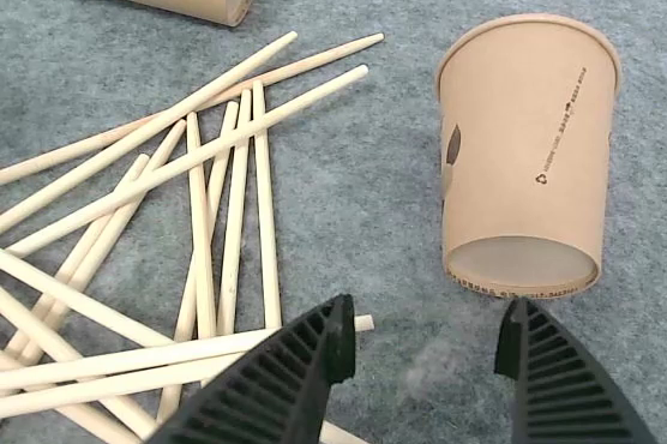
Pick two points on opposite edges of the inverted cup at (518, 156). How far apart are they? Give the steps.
Real size ≈ 5.6 cm
Edges: (440, 156), (608, 156)
Size in pixels = 608 − 440 = 168 px
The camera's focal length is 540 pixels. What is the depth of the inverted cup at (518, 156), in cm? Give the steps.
Distance from the camera = focal length × real size / size in pixels = 540 × 5.6 / 168 = 18.0 cm
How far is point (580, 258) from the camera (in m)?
0.17
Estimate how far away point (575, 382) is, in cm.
10.1
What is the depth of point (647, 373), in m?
0.19
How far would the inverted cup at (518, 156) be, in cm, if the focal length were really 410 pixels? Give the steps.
Distance from the camera = focal length × real size / size in pixels = 410 × 5.6 / 168 = 13.7 cm
